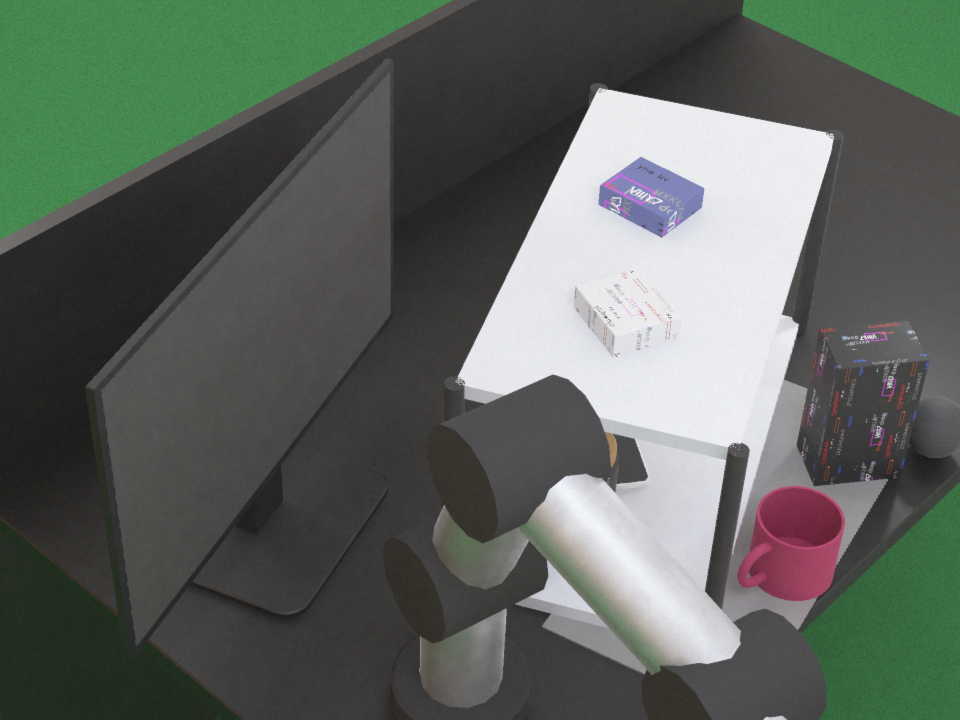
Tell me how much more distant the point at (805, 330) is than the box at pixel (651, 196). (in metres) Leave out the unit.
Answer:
0.31
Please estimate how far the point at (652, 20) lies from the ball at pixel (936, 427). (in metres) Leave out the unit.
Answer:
0.82
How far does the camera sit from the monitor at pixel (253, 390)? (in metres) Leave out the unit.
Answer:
1.79
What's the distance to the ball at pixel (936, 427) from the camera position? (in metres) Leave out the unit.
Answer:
2.01
